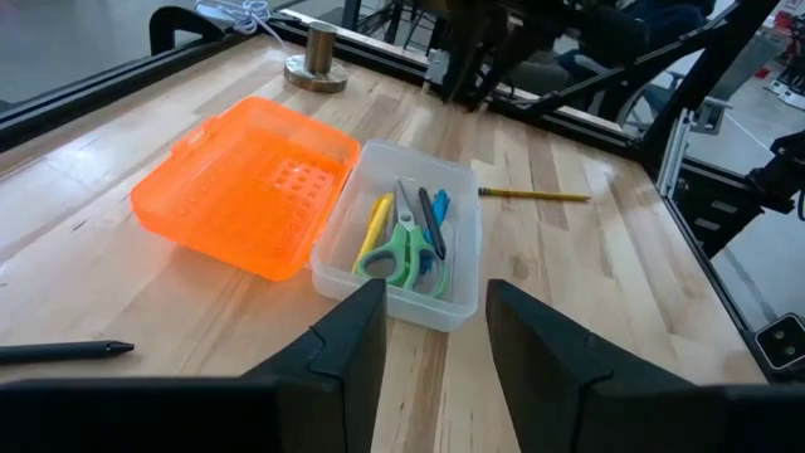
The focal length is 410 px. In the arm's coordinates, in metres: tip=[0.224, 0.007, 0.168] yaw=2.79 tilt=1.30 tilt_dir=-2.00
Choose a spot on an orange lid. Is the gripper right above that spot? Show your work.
Orange lid: pixel (239, 195)
Going straight down, the gripper lands: below the image
Offset right in the image ≈ -0.127 m
Offset up in the image ≈ 0.241 m
Image right, in the arm's axes = (cos(yaw), sin(yaw)) = (cos(2.79), sin(2.79)) = (-0.939, 0.344)
Image up, in the arm's axes = (-sin(yaw), cos(yaw)) = (-0.344, -0.939)
Move = offset right × image right + offset up × image up = -0.127 × (-0.939, 0.344) + 0.241 × (-0.344, -0.939) = (0.036, -0.270) m
New position = tip + move = (0.224, 0.007) + (0.036, -0.270) = (0.260, -0.263) m
Distance to move = √(0.036² + (-0.270)²) = 0.272 m
Lined up (within 0.02 m)? 0.272 ≥ 0.02, so no
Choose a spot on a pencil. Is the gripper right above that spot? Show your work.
Pencil: pixel (498, 193)
Going straight down, the gripper lands: below the image
Offset right in the image ≈ 0.151 m
Offset up in the image ≈ 0.364 m
Image right, in the arm's axes = (cos(yaw), sin(yaw)) = (cos(2.79), sin(2.79)) = (-0.939, 0.344)
Image up, in the arm's axes = (-sin(yaw), cos(yaw)) = (-0.344, -0.939)
Move = offset right × image right + offset up × image up = 0.151 × (-0.939, 0.344) + 0.364 × (-0.344, -0.939) = (-0.267, -0.290) m
New position = tip + move = (0.224, 0.007) + (-0.267, -0.290) = (-0.043, -0.283) m
Distance to move = √((-0.267)² + (-0.290)²) = 0.394 m
Lined up (within 0.02 m)? 0.394 ≥ 0.02, so no
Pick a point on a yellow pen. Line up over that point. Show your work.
Yellow pen: pixel (379, 215)
Going straight down, the gripper lands: below the image
Offset right in the image ≈ 0.002 m
Offset up in the image ≈ 0.247 m
Image right, in the arm's axes = (cos(yaw), sin(yaw)) = (cos(2.79), sin(2.79)) = (-0.939, 0.344)
Image up, in the arm's axes = (-sin(yaw), cos(yaw)) = (-0.344, -0.939)
Move = offset right × image right + offset up × image up = 0.002 × (-0.939, 0.344) + 0.247 × (-0.344, -0.939) = (-0.087, -0.231) m
New position = tip + move = (0.224, 0.007) + (-0.087, -0.231) = (0.137, -0.224) m
Distance to move = √((-0.087)² + (-0.231)²) = 0.247 m
Lined up already (within 0.02 m)? 0.247 ≥ 0.02, so no
